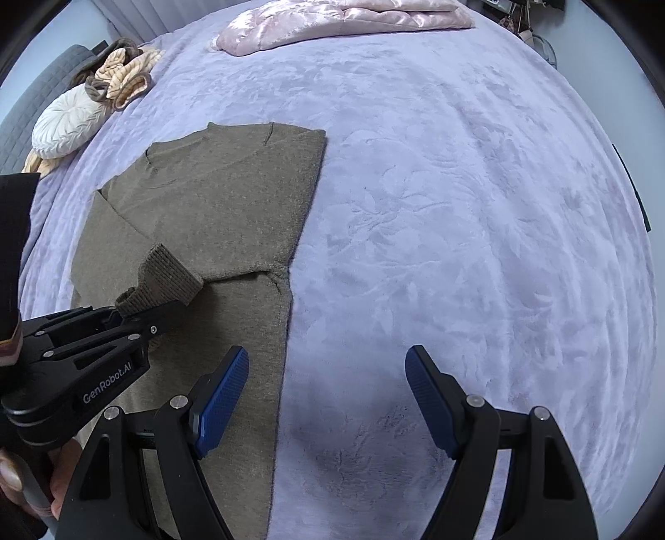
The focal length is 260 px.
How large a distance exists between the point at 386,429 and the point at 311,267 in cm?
14.7

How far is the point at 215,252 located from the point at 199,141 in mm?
188

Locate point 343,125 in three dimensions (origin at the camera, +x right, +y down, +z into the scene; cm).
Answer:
(2.0, -17.6, 24.6)

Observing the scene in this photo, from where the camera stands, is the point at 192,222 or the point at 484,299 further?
the point at 192,222

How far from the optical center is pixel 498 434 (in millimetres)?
53

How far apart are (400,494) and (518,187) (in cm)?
30.7

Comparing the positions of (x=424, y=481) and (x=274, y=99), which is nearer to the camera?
(x=424, y=481)

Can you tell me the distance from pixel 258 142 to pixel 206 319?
202 millimetres

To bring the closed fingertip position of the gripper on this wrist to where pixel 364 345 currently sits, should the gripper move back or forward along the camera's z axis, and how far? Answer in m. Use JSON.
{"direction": "forward", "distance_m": 0.063}

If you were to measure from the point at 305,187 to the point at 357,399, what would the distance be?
0.632 ft

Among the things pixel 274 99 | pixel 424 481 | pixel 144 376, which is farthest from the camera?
pixel 274 99

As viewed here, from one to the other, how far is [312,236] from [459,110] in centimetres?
24.6

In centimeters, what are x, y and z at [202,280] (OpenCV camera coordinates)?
(-11.5, -0.3, 21.9)

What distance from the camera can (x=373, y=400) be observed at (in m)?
0.180

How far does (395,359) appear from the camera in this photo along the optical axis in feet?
0.608

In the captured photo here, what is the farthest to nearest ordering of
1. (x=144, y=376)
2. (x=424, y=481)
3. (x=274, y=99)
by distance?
(x=274, y=99)
(x=144, y=376)
(x=424, y=481)

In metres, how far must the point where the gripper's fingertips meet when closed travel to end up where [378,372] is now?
0.075

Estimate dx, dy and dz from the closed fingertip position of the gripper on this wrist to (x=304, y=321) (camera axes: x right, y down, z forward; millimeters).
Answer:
(-18, -6, 76)

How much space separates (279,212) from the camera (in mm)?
230

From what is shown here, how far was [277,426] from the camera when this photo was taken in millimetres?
184

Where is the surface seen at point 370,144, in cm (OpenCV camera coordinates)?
(4.6, -14.3, 23.4)

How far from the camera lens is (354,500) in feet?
0.511

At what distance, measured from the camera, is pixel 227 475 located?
0.173m

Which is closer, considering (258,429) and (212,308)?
(258,429)

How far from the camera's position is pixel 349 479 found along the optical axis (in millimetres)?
163

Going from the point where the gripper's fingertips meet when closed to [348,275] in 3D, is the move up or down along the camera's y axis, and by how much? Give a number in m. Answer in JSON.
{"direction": "up", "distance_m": 0.043}

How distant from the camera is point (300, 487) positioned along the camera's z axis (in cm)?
16.5
